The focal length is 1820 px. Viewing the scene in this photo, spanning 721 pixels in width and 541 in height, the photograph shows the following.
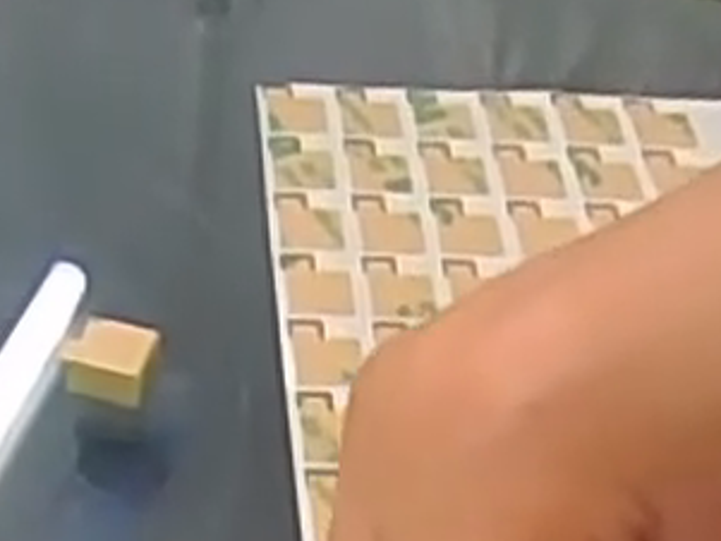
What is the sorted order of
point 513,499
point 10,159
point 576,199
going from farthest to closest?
point 10,159 > point 576,199 > point 513,499

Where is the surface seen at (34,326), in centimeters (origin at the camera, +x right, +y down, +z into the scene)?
(-20.6, 3.5, 114.2)

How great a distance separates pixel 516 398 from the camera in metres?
0.15

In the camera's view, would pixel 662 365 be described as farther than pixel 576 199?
No

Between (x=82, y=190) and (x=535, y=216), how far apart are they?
42.36 inches

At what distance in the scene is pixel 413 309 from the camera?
26.1 centimetres

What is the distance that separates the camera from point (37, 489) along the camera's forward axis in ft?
0.75

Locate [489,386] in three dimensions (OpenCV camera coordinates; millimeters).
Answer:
(10, 9, 150)

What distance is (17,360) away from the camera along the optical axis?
114.5 centimetres

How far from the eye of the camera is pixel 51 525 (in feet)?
0.73

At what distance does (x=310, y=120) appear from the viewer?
0.29m

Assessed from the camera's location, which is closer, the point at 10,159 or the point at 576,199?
the point at 576,199

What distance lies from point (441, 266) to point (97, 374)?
59 mm

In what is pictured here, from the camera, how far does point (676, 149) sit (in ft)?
0.99

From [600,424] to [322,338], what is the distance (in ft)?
0.37

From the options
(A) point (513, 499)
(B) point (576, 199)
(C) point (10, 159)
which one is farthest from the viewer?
(C) point (10, 159)

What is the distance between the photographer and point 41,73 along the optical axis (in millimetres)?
1273

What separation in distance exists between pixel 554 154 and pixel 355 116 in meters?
0.03

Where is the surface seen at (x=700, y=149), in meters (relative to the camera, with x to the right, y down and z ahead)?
(0.054, -0.019, 0.303)

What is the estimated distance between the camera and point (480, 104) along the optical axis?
0.30 meters

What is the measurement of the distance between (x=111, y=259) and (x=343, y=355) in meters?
0.95
